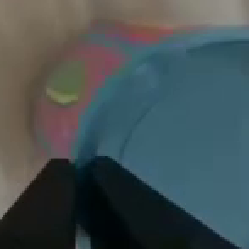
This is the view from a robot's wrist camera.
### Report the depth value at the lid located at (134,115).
12.3 cm.

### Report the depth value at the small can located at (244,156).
13.4 cm.

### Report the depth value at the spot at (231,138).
13.2 cm.

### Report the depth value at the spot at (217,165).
13.2 cm.

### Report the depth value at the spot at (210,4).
17.7 cm.

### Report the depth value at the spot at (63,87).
15.2 cm.

